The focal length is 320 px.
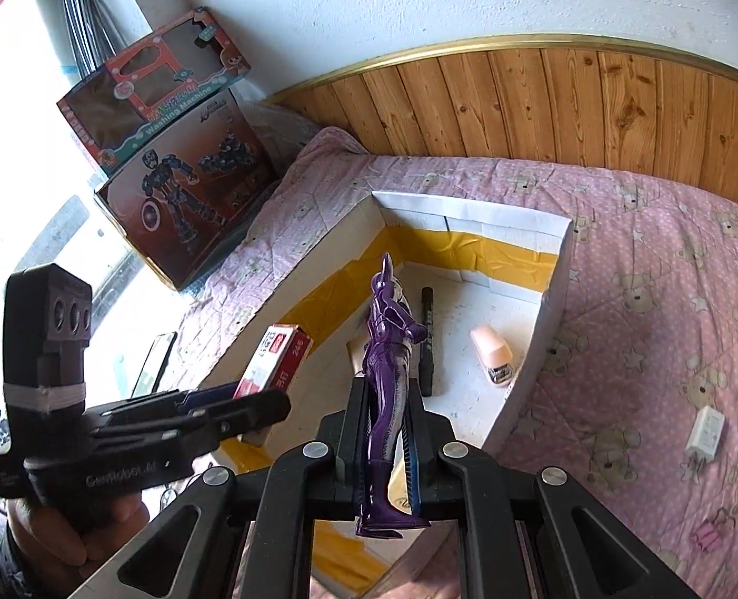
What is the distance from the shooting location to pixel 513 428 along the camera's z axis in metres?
0.246

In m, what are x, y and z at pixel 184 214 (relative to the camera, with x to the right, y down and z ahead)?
(-0.450, -0.206, 0.678)

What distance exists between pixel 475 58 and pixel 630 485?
0.600m

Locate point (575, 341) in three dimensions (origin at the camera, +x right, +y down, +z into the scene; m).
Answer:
(0.204, 0.041, 0.272)

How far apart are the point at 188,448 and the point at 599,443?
291mm

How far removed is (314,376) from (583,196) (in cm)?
45.3

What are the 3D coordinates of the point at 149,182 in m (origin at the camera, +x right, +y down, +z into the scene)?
(-0.503, -0.268, 0.580)

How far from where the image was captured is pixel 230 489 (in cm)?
6.3

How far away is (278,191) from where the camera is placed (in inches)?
28.16

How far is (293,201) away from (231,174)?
0.786 feet

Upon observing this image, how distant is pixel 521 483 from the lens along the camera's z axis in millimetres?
66

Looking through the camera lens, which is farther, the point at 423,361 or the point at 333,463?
the point at 423,361

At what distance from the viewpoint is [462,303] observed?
0.356 meters

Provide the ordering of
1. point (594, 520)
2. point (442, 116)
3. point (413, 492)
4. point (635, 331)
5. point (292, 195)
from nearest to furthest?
point (594, 520), point (413, 492), point (635, 331), point (442, 116), point (292, 195)

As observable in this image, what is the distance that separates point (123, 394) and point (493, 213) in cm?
76.1

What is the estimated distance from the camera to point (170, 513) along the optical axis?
2.01 inches

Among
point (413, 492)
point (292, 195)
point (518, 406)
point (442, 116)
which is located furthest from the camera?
point (292, 195)

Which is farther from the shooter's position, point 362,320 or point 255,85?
point 255,85

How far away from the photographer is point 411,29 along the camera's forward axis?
416 millimetres

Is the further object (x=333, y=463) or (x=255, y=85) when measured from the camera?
(x=255, y=85)

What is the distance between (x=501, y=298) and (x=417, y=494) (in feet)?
1.004

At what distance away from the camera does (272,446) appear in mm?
324

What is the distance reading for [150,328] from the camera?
64.6 centimetres
